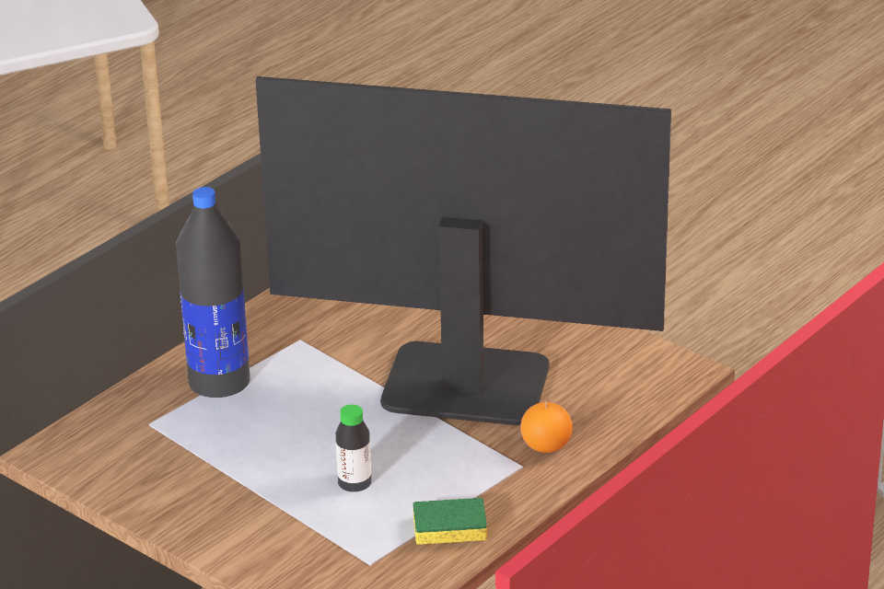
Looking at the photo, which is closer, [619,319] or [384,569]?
[384,569]

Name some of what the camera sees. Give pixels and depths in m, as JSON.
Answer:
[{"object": "bottle", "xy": [212, 300], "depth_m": 3.466}]

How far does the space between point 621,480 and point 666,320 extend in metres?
1.858

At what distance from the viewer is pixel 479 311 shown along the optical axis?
345.9cm

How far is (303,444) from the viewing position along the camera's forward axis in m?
3.459

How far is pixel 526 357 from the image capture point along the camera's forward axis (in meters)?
3.607

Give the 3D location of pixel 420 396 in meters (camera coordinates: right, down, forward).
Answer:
(-0.030, 0.143, 3.533)

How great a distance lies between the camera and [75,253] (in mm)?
5033

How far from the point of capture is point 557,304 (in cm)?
345.9

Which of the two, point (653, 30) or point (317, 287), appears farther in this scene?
point (653, 30)

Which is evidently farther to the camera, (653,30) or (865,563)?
(653,30)

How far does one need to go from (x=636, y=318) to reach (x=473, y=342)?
0.229 m

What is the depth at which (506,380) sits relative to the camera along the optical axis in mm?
3560

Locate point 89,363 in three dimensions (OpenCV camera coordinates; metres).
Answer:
(-0.523, 0.103, 3.741)

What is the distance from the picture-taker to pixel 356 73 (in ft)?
18.524

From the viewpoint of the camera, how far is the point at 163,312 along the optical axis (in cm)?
383.3

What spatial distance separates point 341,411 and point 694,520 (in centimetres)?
50.6

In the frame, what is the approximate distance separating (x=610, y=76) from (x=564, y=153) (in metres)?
2.311
